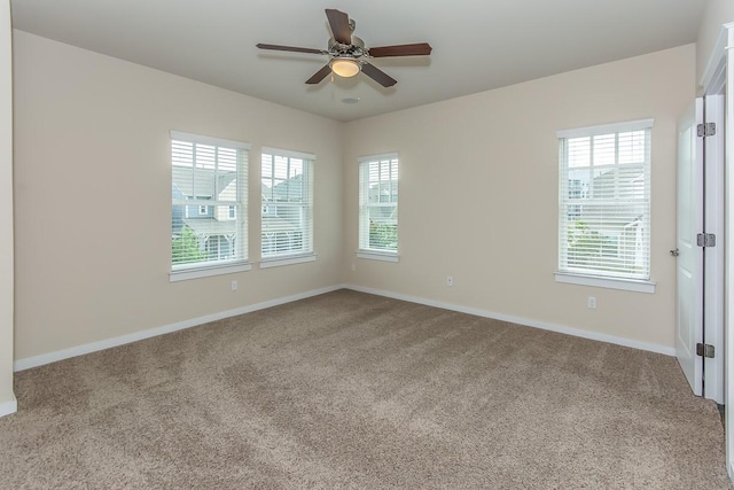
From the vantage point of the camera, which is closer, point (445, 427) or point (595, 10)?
point (445, 427)

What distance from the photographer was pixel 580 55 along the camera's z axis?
3.53 metres

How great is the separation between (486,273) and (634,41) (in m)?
2.70

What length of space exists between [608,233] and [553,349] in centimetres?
135

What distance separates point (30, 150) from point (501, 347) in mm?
4584

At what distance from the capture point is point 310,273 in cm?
578

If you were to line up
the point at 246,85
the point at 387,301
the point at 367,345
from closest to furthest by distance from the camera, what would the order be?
the point at 367,345, the point at 246,85, the point at 387,301

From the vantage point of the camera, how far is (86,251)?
3486 mm

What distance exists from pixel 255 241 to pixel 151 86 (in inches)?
82.1

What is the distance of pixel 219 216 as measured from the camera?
4598mm

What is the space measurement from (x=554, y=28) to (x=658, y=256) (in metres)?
2.30

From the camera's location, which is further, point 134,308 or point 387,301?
point 387,301

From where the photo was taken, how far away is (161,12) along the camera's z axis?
2.83 metres

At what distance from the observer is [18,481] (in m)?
1.80

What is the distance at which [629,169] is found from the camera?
365 centimetres

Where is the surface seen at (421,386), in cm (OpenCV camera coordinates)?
(42, 108, 284)

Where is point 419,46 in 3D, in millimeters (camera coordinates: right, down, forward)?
(354, -1345, 2506)

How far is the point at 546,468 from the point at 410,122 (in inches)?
177

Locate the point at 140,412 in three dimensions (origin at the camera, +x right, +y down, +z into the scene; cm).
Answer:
(-149, 110, 244)

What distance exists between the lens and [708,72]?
2490 millimetres

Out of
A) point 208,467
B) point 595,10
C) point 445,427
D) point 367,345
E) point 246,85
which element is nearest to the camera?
point 208,467

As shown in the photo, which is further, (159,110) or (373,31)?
(159,110)

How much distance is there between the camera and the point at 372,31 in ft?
10.1
